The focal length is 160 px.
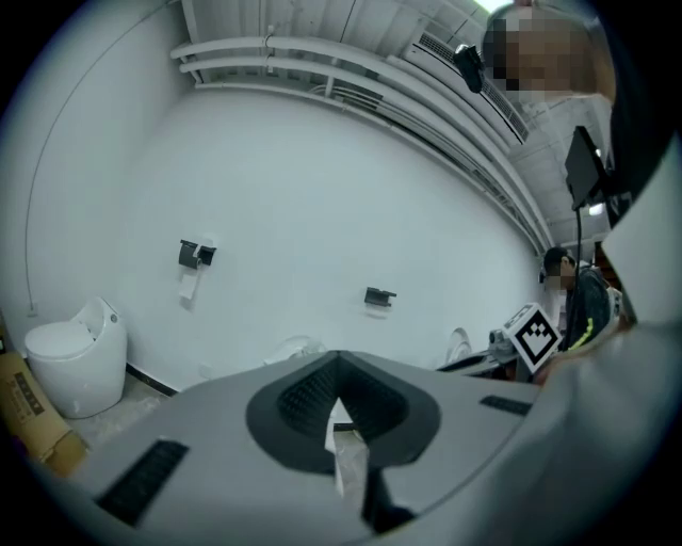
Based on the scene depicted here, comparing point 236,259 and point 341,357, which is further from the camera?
point 236,259

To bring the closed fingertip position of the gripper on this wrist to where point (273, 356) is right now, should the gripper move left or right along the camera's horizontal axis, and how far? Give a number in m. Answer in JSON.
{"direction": "left", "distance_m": 0.269}

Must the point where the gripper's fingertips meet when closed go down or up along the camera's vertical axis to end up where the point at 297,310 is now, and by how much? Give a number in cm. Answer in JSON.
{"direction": "down", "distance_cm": 17.1}

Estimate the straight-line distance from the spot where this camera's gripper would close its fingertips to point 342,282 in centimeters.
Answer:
89.2

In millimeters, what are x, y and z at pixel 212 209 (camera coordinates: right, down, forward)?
(-791, -395, 809)

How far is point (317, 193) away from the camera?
3.232 ft

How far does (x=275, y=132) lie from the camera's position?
3.024 ft

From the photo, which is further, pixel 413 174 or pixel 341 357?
pixel 413 174

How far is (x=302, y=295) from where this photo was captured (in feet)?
3.058

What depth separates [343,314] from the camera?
993mm

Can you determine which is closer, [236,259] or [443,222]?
[236,259]

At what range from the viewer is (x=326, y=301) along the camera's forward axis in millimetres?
970

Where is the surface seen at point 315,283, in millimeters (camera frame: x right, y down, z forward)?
(-144, 61, 958)

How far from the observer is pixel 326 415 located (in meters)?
0.086

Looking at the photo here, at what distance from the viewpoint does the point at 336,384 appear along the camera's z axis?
3.90 inches

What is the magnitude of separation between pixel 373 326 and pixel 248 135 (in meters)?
1.643

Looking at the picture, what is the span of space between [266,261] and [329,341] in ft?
2.029

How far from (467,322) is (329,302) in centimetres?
139.0

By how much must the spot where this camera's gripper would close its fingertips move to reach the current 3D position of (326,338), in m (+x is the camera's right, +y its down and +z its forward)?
(-0.090, 0.355, 0.845)

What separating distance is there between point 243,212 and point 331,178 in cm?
62.3

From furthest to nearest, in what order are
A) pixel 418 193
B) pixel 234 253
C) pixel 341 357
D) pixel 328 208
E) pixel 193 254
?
pixel 418 193 > pixel 328 208 > pixel 234 253 > pixel 193 254 > pixel 341 357

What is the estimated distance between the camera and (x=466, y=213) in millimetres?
1403

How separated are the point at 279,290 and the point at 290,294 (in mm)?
67

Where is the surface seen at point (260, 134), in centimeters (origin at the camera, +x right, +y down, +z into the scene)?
(-58.1, -101.4, 89.2)

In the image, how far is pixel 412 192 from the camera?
1202 mm

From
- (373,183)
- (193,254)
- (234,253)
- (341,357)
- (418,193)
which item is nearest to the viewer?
(341,357)

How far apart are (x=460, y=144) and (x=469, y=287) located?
1386 millimetres
